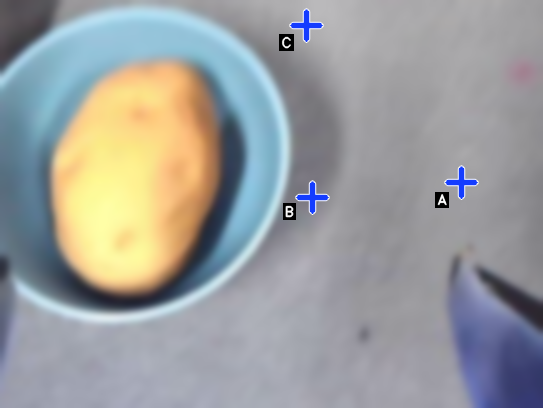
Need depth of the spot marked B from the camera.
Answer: 31.9 centimeters
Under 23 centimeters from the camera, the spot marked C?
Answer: no
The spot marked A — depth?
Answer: 31.6 centimeters
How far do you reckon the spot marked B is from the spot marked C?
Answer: 8.3 centimeters
